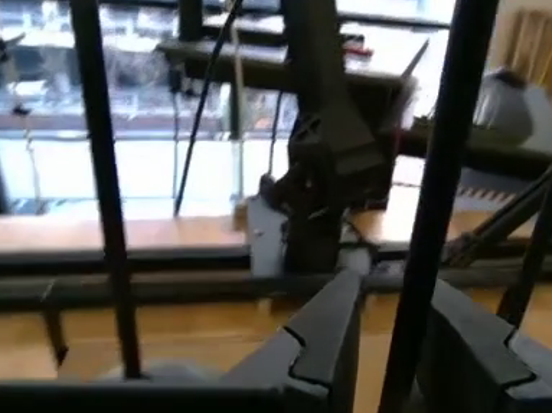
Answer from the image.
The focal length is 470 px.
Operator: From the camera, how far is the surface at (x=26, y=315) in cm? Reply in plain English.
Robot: It's about 44.3cm away.
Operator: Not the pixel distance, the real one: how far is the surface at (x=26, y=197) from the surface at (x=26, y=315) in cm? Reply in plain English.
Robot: I'd say 214.9cm.
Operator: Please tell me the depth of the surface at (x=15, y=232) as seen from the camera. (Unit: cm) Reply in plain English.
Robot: The camera is 55.6cm from the surface at (x=15, y=232).
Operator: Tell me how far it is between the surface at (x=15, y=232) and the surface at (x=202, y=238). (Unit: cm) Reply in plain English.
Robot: Close to 20.3cm.
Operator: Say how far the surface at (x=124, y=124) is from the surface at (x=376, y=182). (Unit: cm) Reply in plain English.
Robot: The distance is about 307.1cm.
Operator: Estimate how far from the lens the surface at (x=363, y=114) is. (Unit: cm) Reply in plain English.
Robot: That's 79.2cm.
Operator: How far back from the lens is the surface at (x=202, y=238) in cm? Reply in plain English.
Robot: Roughly 55.6cm from the viewpoint.
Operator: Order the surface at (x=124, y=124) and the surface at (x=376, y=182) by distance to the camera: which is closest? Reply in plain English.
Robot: The surface at (x=376, y=182) sits closer.
